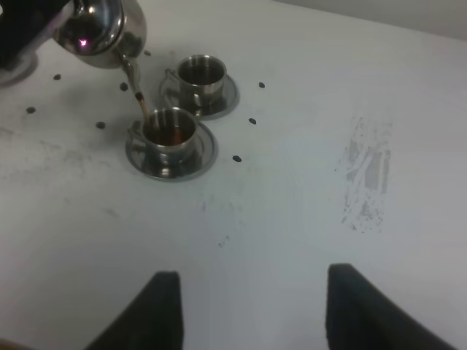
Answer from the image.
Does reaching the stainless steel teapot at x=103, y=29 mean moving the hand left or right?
I'm going with left.
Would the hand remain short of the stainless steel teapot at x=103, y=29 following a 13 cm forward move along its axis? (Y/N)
Y
